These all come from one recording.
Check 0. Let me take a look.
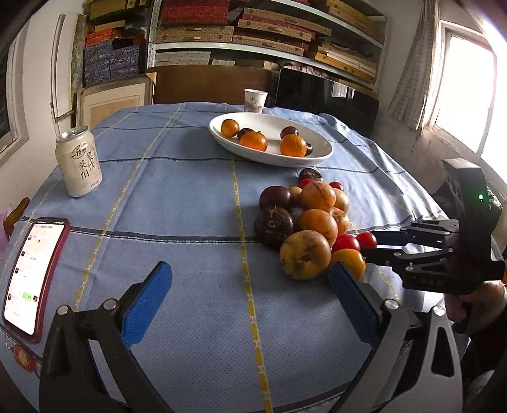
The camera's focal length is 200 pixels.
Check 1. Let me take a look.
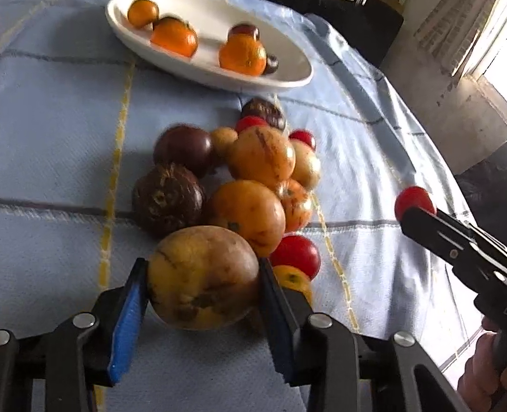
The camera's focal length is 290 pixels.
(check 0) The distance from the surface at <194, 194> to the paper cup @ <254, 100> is 41.3 centimeters.
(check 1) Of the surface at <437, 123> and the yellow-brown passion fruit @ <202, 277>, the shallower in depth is the yellow-brown passion fruit @ <202, 277>.
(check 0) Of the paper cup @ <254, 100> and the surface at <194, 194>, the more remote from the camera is the paper cup @ <254, 100>.
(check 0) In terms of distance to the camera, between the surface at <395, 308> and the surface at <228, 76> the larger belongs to the surface at <228, 76>.
